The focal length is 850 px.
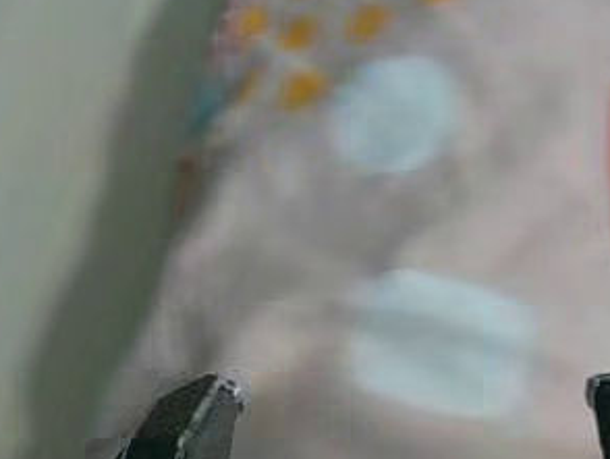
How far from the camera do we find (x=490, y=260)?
0.188 metres

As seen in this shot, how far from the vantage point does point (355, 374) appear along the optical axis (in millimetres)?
176

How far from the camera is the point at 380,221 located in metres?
0.199

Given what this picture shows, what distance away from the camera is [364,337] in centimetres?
18.1

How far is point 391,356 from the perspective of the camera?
177 mm

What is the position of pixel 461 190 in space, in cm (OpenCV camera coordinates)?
(3.7, -0.9, 19.9)

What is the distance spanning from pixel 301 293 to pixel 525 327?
51 millimetres

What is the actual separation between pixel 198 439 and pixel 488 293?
0.344 ft

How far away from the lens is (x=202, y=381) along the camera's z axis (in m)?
0.109

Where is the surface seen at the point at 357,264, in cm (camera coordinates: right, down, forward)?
(1.2, 0.8, 19.4)

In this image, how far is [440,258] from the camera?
0.190 metres

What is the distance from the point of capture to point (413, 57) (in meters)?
0.223

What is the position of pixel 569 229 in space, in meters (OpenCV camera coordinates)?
(0.061, 0.000, 0.191)

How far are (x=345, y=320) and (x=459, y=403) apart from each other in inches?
1.26

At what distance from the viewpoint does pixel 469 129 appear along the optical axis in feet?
0.680
